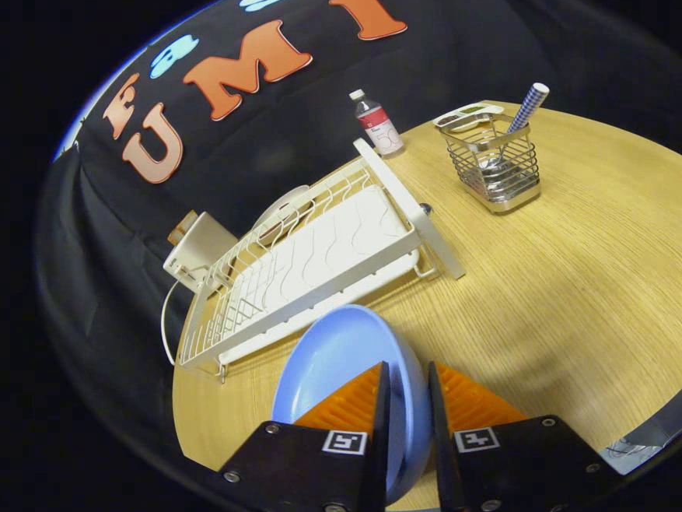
Which of the two, the small bottle located at (x=376, y=124) or point (x=398, y=110), is further from the camera? point (x=398, y=110)
Which of the two, point (x=359, y=296) or point (x=322, y=88), is further from the camera? point (x=322, y=88)
Which of the two, point (x=539, y=424) or point (x=227, y=239), is further from the camera? point (x=227, y=239)
Which of the two, point (x=455, y=274) or point (x=520, y=363), is further from the camera? point (x=455, y=274)
Now find how far the small bottle located at (x=376, y=124) is from point (x=539, y=424). about 52.3 cm
Estimate, in the real 3D scene, the distance from point (x=227, y=239) to point (x=520, y=363). about 69.2 cm
how far between point (x=398, y=110) and point (x=322, y=88) about 23.1 cm
